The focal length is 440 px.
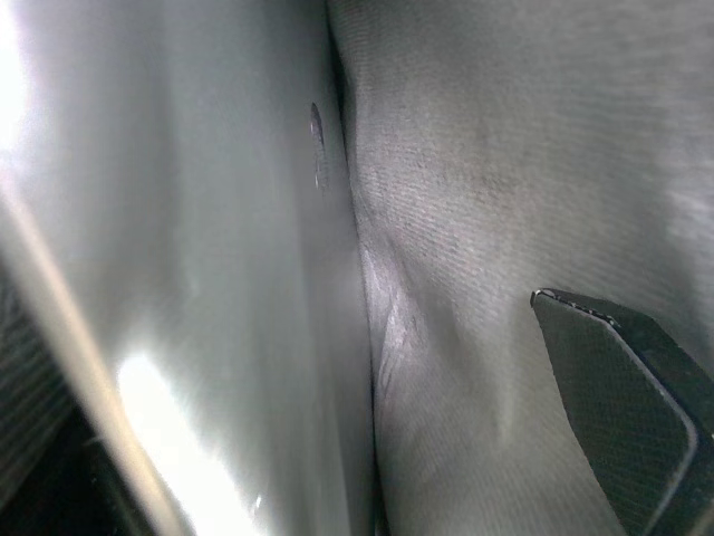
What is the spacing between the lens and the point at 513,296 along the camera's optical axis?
106 millimetres

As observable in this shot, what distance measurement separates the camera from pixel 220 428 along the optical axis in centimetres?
7.2

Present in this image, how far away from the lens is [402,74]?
0.426ft

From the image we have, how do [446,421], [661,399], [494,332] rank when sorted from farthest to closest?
[446,421] > [494,332] > [661,399]

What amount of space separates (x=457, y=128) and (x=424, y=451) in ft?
0.403

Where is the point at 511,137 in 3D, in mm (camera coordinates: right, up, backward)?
(33, 27, -93)

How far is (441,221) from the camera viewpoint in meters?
0.129

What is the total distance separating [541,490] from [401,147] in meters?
0.104

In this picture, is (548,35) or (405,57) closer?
(548,35)

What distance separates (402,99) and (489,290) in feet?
0.209

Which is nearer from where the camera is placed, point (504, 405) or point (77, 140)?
point (77, 140)

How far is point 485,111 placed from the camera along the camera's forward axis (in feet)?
0.317

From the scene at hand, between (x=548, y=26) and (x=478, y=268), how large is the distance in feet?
0.197

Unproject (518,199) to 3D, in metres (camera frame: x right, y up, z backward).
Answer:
(0.036, 0.015, -0.097)

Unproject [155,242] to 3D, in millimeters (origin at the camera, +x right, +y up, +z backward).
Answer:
(-34, 4, -75)

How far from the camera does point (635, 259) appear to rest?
0.259ft

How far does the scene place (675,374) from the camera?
0.205 ft

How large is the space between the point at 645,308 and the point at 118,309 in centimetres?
9.0

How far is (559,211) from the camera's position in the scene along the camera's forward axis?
0.089 meters

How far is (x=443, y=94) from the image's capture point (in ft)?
0.364

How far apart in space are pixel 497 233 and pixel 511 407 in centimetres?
4.6

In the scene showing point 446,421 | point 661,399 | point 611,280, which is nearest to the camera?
point 661,399

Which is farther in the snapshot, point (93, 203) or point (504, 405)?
point (504, 405)
